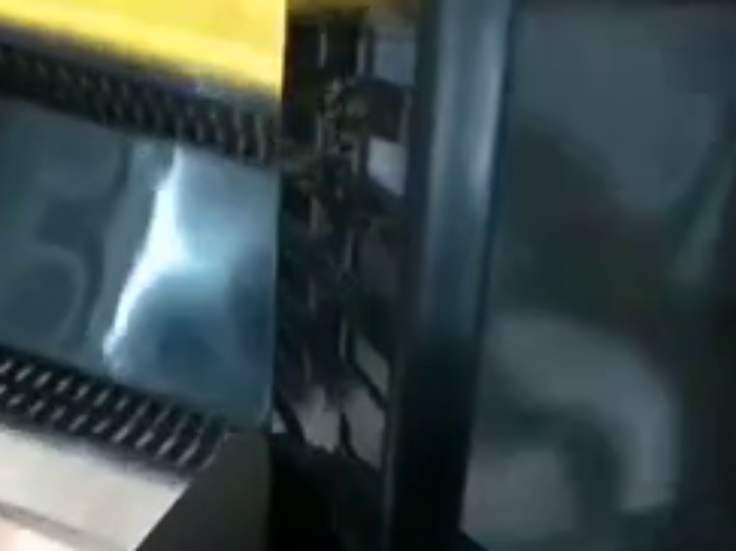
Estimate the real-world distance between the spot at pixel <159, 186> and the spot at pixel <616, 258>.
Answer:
about 7.6 in
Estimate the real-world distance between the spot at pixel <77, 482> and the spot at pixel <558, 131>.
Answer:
about 9.1 in
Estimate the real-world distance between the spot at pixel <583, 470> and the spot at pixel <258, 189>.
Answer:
about 7.1 in
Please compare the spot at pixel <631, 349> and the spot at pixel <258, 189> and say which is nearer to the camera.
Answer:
the spot at pixel <631, 349>
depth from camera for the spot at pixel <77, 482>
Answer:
about 13.1 in
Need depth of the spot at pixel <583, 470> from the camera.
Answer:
about 7.3 in
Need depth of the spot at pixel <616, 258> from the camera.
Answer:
about 7.1 in
